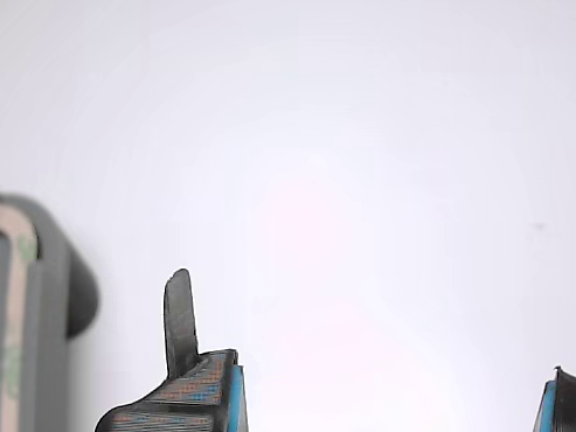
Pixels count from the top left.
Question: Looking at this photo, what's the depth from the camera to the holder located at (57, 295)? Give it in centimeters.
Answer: I'd estimate 29.1cm.

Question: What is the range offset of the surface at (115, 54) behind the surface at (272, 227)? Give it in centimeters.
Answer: I'd say 5.8cm.

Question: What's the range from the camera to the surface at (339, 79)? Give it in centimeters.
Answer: Maybe 39.5cm.

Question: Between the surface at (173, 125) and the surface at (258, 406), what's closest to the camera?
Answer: The surface at (258, 406) is nearer.

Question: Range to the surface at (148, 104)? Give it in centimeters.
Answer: The depth is 39.7cm.

